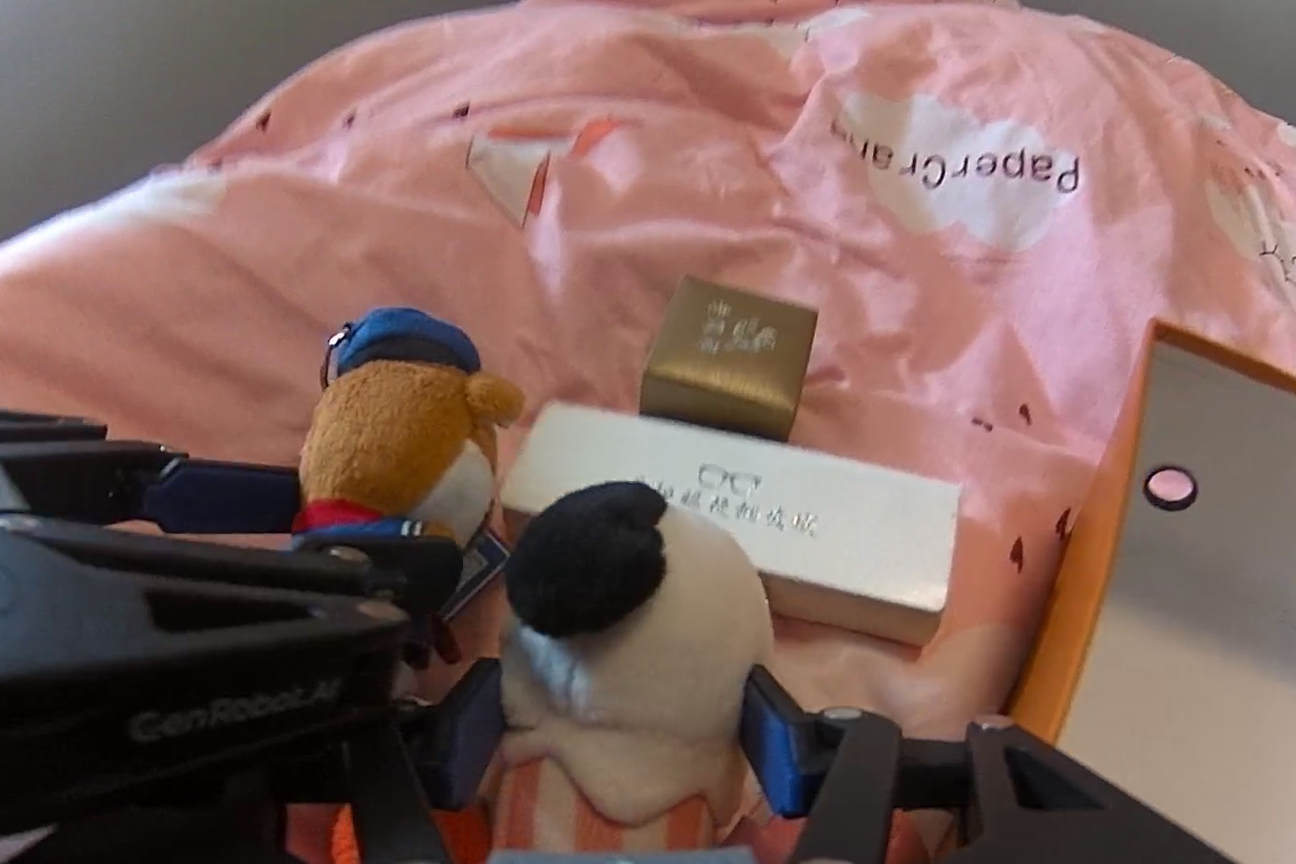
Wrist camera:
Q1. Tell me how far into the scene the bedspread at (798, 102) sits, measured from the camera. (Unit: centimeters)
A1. Roughly 41.1 centimeters.

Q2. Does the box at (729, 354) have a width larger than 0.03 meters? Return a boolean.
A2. True

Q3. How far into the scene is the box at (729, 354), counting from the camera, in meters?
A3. Roughly 0.253 meters.

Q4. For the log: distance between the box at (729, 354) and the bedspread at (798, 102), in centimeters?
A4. Roughly 28.6 centimeters.

